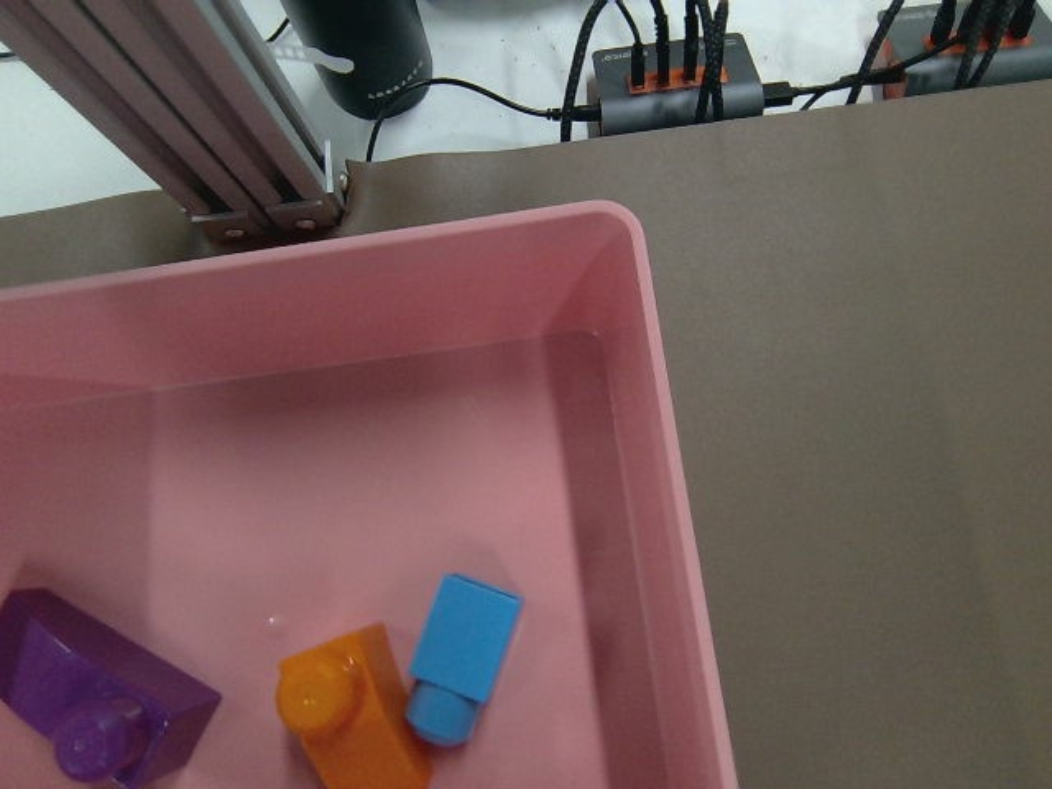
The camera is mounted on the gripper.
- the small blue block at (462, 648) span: 59 millimeters.
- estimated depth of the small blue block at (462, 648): 279 millimeters.
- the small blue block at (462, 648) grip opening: 30 millimeters.
